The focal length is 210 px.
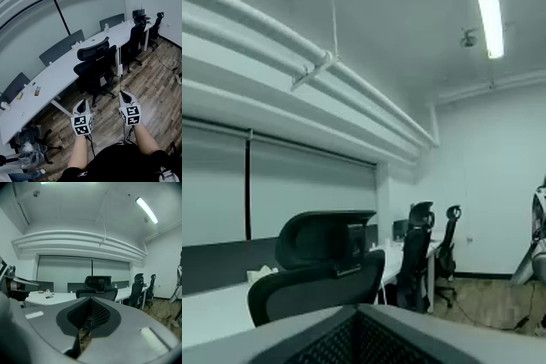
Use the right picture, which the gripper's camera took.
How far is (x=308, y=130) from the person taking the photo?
1696mm

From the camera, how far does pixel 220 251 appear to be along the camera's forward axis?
0.875 meters

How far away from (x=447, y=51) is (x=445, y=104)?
2.930 ft

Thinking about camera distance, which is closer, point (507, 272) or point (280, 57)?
point (280, 57)

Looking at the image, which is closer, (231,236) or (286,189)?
(231,236)

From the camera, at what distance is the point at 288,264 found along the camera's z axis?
19.52 inches

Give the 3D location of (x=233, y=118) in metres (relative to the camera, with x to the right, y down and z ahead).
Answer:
(-0.837, -0.437, 1.229)

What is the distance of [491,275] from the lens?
2.583 m

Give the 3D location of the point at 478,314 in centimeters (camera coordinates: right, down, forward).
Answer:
(117.4, 127.9, 176.4)

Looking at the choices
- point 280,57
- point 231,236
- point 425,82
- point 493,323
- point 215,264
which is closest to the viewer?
point 215,264

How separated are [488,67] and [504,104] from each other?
0.572 m

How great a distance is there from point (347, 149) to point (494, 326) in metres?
2.203

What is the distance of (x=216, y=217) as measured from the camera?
1.158 m

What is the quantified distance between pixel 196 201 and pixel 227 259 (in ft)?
1.528

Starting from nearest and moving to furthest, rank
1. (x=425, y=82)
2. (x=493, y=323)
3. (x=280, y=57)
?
(x=280, y=57) < (x=493, y=323) < (x=425, y=82)

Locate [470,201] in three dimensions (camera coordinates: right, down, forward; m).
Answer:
(1.509, 0.248, 2.872)

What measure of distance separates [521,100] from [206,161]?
3643mm

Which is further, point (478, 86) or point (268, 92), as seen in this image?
point (478, 86)

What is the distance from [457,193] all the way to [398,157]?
3.339 feet

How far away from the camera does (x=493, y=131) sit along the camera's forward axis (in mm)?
2798

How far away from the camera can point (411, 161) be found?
322.9cm

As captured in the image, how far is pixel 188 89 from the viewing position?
938 mm

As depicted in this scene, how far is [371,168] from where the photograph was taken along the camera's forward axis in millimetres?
2711
